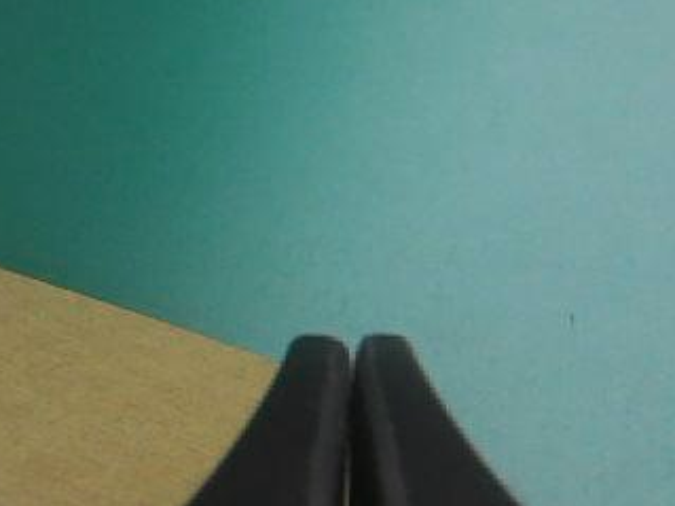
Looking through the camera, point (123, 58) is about 439 mm away.
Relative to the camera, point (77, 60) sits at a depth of 439 mm.
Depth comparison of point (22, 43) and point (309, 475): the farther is point (22, 43).
